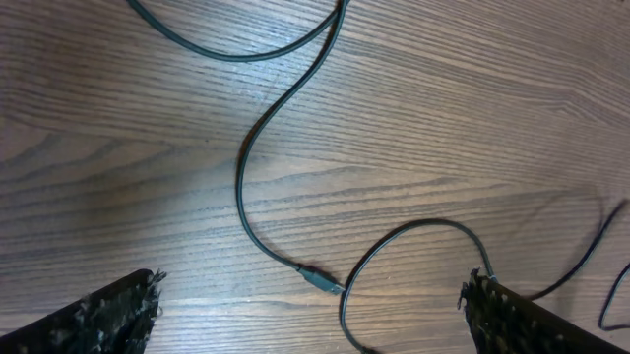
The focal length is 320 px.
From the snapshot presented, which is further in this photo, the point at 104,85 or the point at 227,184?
the point at 227,184

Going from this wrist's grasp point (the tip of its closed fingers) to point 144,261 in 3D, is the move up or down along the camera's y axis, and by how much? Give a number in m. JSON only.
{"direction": "down", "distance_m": 0.025}

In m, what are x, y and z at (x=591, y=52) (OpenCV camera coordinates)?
(0.265, -0.121, 0.306)

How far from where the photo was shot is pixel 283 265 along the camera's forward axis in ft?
0.866

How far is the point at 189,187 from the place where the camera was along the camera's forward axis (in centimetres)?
21.8

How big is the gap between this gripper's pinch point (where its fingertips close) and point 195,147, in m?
0.150

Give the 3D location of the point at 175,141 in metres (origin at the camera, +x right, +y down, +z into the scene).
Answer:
(-0.091, -0.024, 0.206)

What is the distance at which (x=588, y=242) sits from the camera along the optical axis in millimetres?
413

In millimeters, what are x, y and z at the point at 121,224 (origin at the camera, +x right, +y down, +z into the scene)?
(-129, 31, 211)

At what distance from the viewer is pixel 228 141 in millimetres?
217

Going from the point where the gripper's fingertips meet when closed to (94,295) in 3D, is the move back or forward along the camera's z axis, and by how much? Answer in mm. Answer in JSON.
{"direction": "back", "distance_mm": 21}

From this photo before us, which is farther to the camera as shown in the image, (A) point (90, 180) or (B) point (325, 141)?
(B) point (325, 141)

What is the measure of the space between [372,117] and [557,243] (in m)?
0.316

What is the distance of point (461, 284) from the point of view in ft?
1.153

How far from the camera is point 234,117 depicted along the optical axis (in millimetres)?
214

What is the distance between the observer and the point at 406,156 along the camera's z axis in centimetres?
27.1

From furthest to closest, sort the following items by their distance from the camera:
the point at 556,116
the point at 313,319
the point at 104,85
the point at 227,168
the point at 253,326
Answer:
the point at 556,116
the point at 313,319
the point at 253,326
the point at 227,168
the point at 104,85

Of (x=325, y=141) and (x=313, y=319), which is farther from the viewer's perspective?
(x=313, y=319)

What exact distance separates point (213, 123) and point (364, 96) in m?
0.111

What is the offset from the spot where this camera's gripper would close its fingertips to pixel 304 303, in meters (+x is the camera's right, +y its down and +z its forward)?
(-0.010, 0.078, 0.189)

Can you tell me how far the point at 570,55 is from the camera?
0.299 metres

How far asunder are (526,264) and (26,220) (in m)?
0.474

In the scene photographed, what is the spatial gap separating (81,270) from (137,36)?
0.512 ft

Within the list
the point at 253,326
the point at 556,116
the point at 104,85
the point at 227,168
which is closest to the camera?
the point at 104,85

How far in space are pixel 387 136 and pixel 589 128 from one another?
0.251 m

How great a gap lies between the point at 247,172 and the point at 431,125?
0.515 feet

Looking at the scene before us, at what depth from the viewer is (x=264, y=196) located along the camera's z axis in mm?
239
